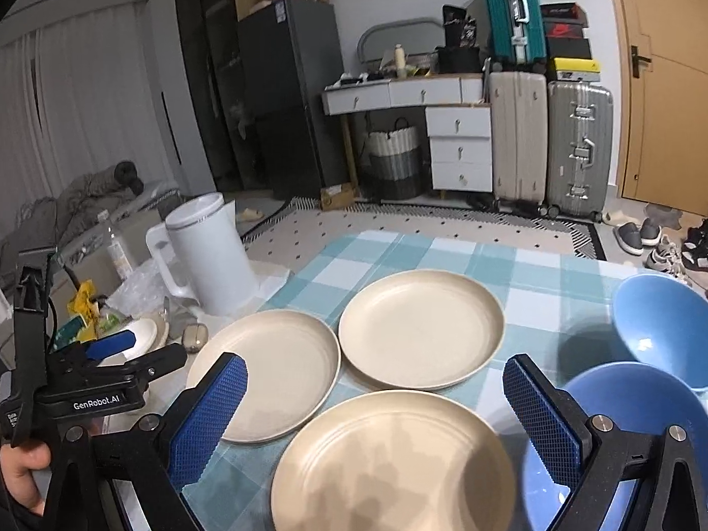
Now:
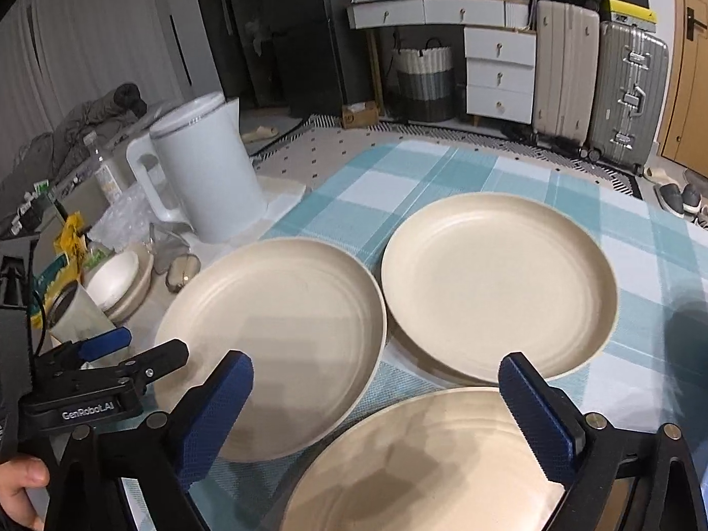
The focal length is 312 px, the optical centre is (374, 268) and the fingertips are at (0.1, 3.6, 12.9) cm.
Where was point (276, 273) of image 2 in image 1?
[267, 335]
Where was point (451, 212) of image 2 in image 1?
[391, 286]
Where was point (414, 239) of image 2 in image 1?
[363, 305]
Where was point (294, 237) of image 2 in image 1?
[280, 309]
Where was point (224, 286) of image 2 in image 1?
[229, 346]
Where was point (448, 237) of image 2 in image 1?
[389, 302]
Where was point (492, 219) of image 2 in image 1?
[420, 288]
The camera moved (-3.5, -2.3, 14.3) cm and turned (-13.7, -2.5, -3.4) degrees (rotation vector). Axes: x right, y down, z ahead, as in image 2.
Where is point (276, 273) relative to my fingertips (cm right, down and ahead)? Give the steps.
In image 1: (267, 335)
Lens distortion: too large to triangulate
Depth by eye ≈ 29.2 cm
Right of the camera ≈ -9.6 cm
Down from the camera ≈ 0.5 cm
Offset = (right, down, depth) - fingertips = (-9.6, 0.5, 29.2) - (0.1, 3.6, 12.9) = (-9.7, -3.1, 16.3) cm
Is that point where the fingertips would close? no
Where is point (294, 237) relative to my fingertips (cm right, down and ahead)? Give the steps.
In image 1: (280, 309)
Lens distortion: small
With the camera's turn undone = (280, 309) rotated by (13.7, 2.5, 3.4) degrees = (295, 229)
Shift in y = 229 - 237 = -8 px, too small to triangulate
Depth by eye ≈ 29.4 cm
Right of the camera ≈ -7.8 cm
Down from the camera ≈ -3.0 cm
Offset = (right, down, depth) - fingertips = (-7.8, -3.0, 29.4) - (0.1, 3.6, 12.9) = (-7.9, -6.6, 16.5) cm
Is that point where the fingertips would close? no
